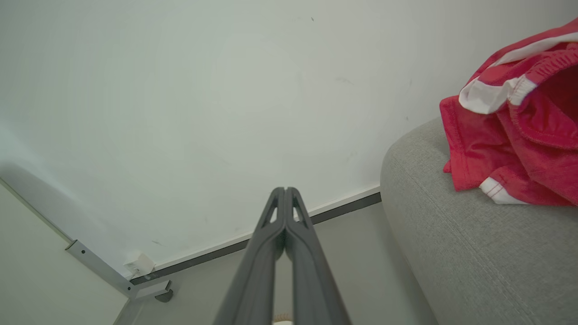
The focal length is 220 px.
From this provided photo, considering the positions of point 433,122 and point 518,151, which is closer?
point 518,151

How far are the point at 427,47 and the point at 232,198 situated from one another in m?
0.719

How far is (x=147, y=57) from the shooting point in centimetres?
56.0

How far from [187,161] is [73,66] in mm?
386

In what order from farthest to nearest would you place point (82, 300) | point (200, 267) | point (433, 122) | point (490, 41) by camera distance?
point (200, 267) > point (82, 300) > point (490, 41) > point (433, 122)

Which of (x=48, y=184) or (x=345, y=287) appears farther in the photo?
(x=48, y=184)

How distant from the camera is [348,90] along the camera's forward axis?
592mm

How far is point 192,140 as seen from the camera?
2.216 feet

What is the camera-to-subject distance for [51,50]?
54.7 centimetres

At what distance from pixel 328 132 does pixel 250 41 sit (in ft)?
1.029

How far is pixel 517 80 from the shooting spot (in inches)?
7.09

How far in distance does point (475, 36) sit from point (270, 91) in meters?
0.526

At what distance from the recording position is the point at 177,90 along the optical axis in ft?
1.975

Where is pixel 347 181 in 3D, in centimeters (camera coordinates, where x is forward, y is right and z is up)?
(73.9, 19.5, -0.4)

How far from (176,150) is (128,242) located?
529 mm

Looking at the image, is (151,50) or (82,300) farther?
(82,300)

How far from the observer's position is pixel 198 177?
74.3 centimetres

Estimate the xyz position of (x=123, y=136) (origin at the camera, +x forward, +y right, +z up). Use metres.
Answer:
(0.674, -0.512, 0.136)

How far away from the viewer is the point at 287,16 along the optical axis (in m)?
0.510

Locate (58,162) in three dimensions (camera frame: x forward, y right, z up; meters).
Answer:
(0.727, -0.795, 0.059)

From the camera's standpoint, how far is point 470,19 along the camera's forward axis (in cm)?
49.6

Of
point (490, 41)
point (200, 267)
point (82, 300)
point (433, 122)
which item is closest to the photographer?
point (433, 122)

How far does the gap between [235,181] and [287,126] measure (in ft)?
0.857
